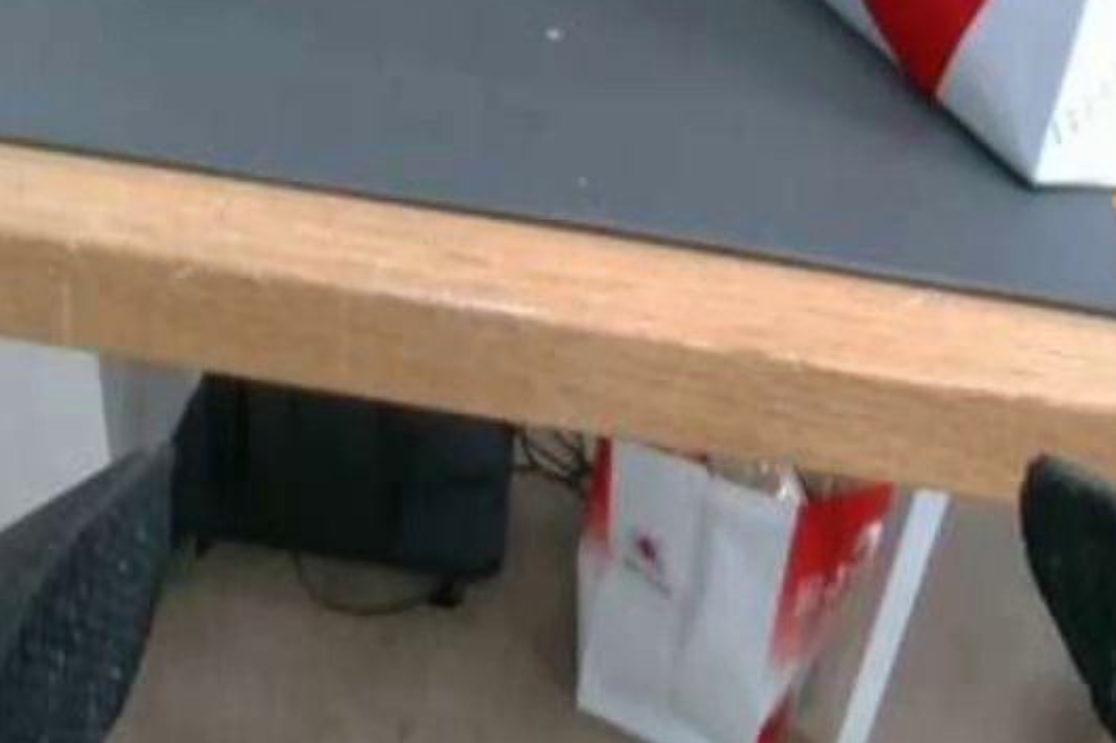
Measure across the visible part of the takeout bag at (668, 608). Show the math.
Physical size ≈ 26.8 cm
Edges: (578, 591), (825, 639)
Size in pixels = √((825 − 578)² + (639 − 591)²) = 252 px
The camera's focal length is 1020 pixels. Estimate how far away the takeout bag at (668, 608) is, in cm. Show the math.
Depth = focal length × physical size ÷ size in pixels = 1020 × 26.8 ÷ 252 = 108.5 cm
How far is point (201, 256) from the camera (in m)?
0.225
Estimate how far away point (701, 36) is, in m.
0.343
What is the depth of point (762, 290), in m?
0.239
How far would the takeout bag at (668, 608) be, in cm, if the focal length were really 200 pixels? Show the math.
Depth = focal length × physical size ÷ size in pixels = 200 × 26.8 ÷ 252 = 21.3 cm
